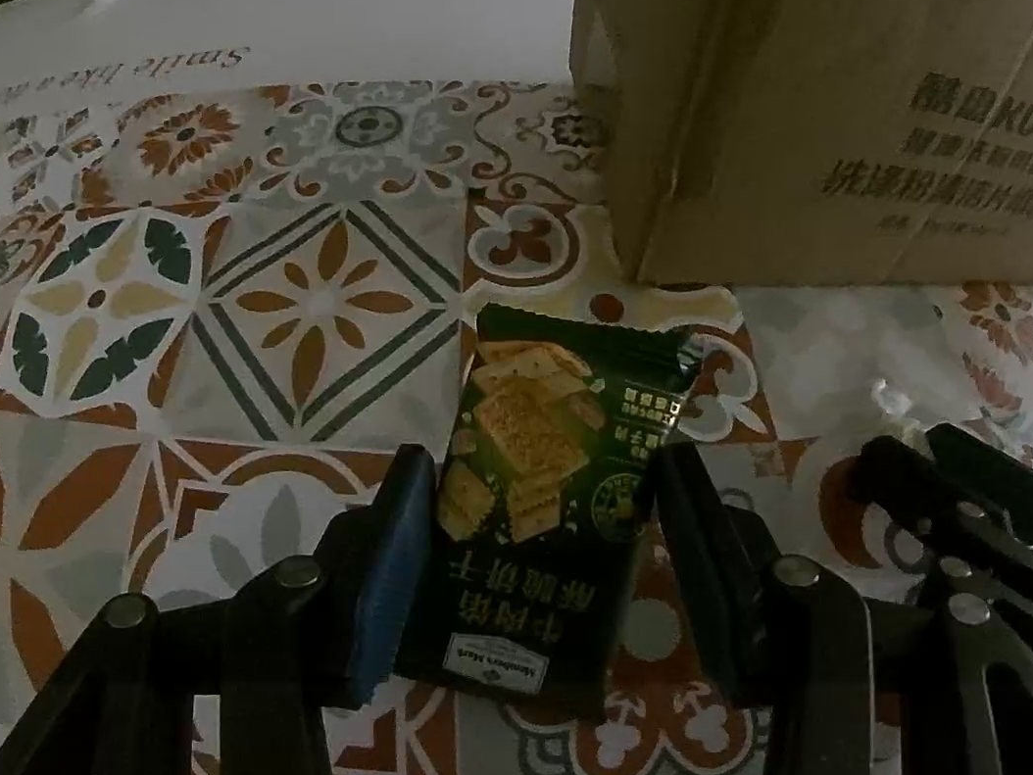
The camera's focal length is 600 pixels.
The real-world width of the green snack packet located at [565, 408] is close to 4.1 cm.
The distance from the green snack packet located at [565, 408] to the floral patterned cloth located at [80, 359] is 16.3 cm.
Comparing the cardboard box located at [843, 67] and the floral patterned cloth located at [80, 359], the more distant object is the floral patterned cloth.
